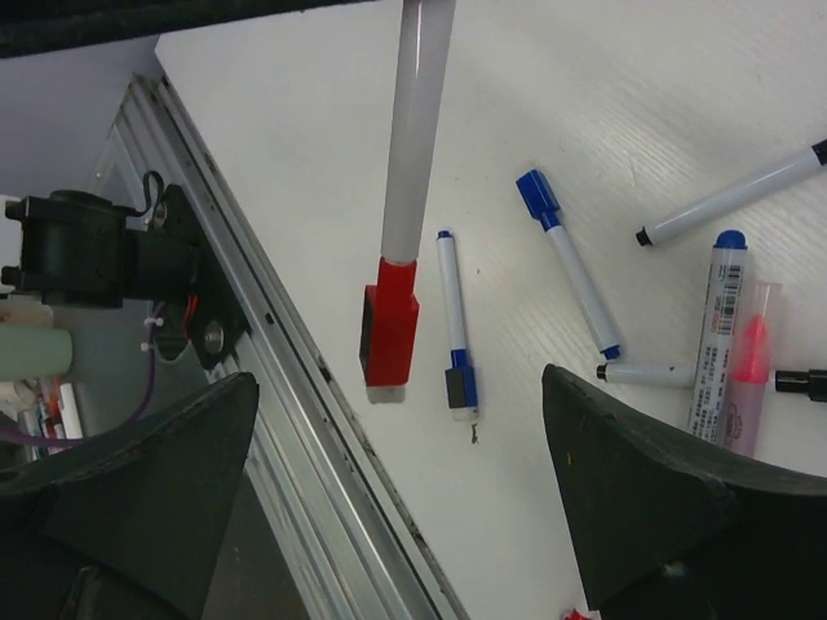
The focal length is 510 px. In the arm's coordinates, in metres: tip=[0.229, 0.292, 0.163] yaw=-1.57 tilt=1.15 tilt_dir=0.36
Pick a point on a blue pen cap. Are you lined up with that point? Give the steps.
Blue pen cap: at (535, 190)
Where the gripper would land if lowered vertically: (398, 379)
Gap right in the picture ≈ -0.009 m, ignoring height (the point only appears right of the landing spot because of the viewpoint)
Gap up in the picture ≈ 0.098 m
Picture right, in the arm's axes = (cos(yaw), sin(yaw)) = (cos(-1.57), sin(-1.57)) = (0.001, -1.000)
Picture up, in the arm's axes = (-sin(yaw), cos(yaw)) = (1.000, 0.001)
Move = gap right · picture right + gap up · picture up = -0.009 · (0.001, -1.000) + 0.098 · (1.000, 0.001) = (0.098, 0.009) m
Target = tip + move = (0.229, 0.292) + (0.098, 0.009) = (0.327, 0.301) m
Length of the move = √(0.098² + 0.009²) = 0.098 m
Lined up (within 0.02 m)? 0.098 ≥ 0.02, so no
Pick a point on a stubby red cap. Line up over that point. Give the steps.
Stubby red cap: at (392, 306)
Where the gripper would land if lowered vertically: (398, 379)
Gap right in the picture ≈ 0.013 m
Gap up in the picture ≈ 0.018 m
Picture right, in the arm's axes = (cos(yaw), sin(yaw)) = (cos(-1.57), sin(-1.57)) = (0.001, -1.000)
Picture up, in the arm's axes = (-sin(yaw), cos(yaw)) = (1.000, 0.001)
Move = gap right · picture right + gap up · picture up = 0.013 · (0.001, -1.000) + 0.018 · (1.000, 0.001) = (0.018, -0.013) m
Target = tip + move = (0.229, 0.292) + (0.018, -0.013) = (0.247, 0.279) m
Length of the move = √(0.018² + (-0.013)²) = 0.022 m
Lined up before the move (within 0.02 m)? 0.022 ≥ 0.02, so no
